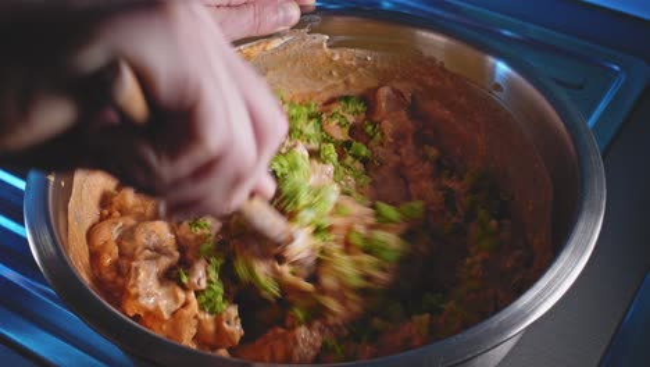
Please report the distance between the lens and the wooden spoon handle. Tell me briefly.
20 inches from the camera.
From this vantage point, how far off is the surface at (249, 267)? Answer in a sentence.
The surface at (249, 267) sits about 30 inches away.
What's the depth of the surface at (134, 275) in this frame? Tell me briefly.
Maybe 29 inches.
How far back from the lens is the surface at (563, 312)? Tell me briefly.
Approximately 30 inches.
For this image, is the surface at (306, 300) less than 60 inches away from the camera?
yep
